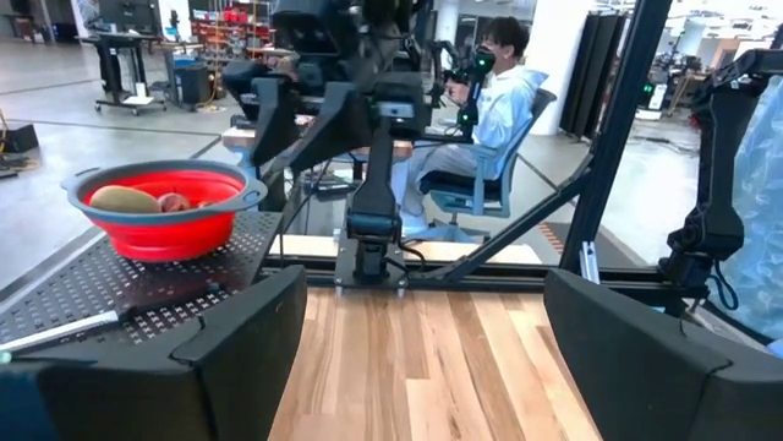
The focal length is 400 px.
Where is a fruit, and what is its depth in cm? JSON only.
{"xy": [115, 197], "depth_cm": 44.9}
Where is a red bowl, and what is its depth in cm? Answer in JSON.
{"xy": [162, 237], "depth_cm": 43.5}
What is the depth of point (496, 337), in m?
0.612
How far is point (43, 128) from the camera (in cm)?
431.0
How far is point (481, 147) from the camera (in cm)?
182.3
